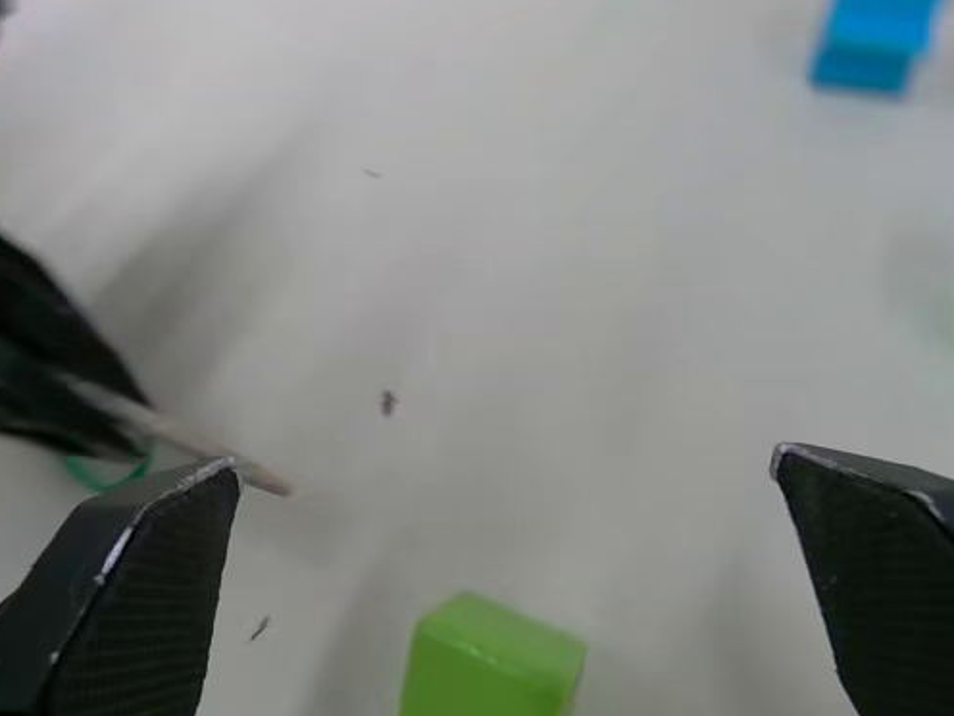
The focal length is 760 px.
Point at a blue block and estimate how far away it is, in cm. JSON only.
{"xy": [879, 25], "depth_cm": 23.5}
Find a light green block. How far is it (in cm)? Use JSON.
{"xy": [495, 674], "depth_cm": 12.7}
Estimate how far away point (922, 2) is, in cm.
23.3
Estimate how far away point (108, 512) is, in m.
0.07
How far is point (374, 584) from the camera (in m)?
0.16
